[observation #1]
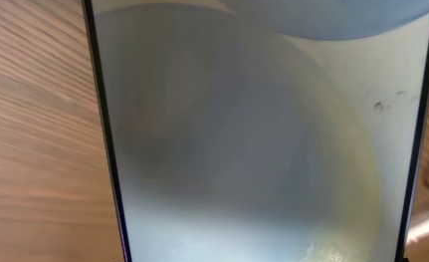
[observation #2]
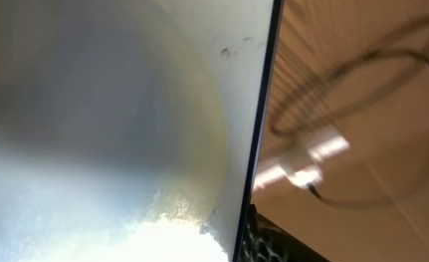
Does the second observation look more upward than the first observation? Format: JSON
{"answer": "no"}
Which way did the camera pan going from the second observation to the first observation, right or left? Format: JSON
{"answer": "left"}
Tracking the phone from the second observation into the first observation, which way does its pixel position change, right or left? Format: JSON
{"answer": "right"}
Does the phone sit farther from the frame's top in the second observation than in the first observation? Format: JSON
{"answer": "no"}
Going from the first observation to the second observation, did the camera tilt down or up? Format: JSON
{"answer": "down"}
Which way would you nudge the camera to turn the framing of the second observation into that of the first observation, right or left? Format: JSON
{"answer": "left"}
